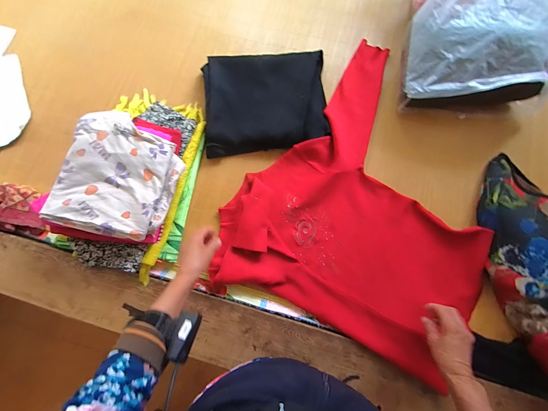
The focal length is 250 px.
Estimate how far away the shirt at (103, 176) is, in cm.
55.6
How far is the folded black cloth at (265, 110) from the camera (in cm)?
68.4
